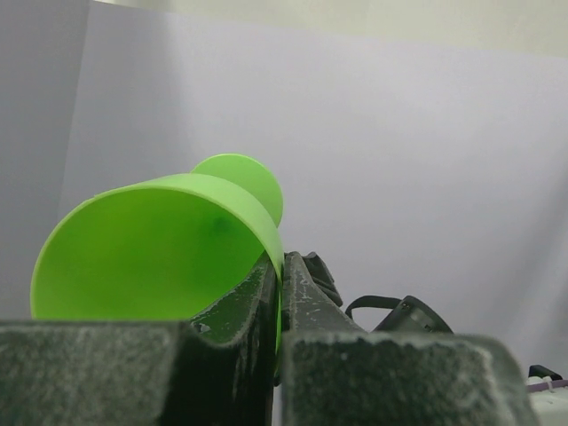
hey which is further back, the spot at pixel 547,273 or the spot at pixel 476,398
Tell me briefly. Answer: The spot at pixel 547,273 sits farther back.
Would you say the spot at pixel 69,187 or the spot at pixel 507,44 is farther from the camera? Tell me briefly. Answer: The spot at pixel 69,187, I'd say.
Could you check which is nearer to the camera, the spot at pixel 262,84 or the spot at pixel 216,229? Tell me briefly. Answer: I'd say the spot at pixel 216,229.
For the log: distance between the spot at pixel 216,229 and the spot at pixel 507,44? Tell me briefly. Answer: I get 71.9 centimeters.
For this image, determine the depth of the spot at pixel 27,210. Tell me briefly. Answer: Around 71.9 centimeters.
